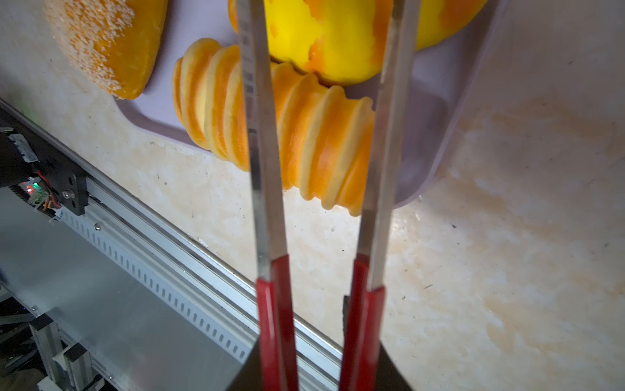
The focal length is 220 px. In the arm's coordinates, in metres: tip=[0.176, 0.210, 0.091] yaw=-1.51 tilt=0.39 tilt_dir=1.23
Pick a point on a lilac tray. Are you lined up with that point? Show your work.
Lilac tray: at (446, 65)
Spot straight below the gripper: (352, 227)
Offset right in the image ≈ 0.045 m
Offset up in the image ≈ 0.100 m
Image right, in the arm's axes = (cos(yaw), sin(yaw)) = (cos(-1.51), sin(-1.51)) = (0.061, -0.998)
Image up, in the arm's axes = (-sin(yaw), cos(yaw)) = (0.998, 0.061)
Move = offset right × image right + offset up × image up = 0.045 × (0.061, -0.998) + 0.100 × (0.998, 0.061) = (0.103, -0.039) m
Target = tip + move = (0.176, 0.210) + (0.103, -0.039) = (0.279, 0.171) m
Distance to move = √(0.103² + (-0.039)²) = 0.110 m
Lined up (within 0.02 m)? 0.110 ≥ 0.02, so no
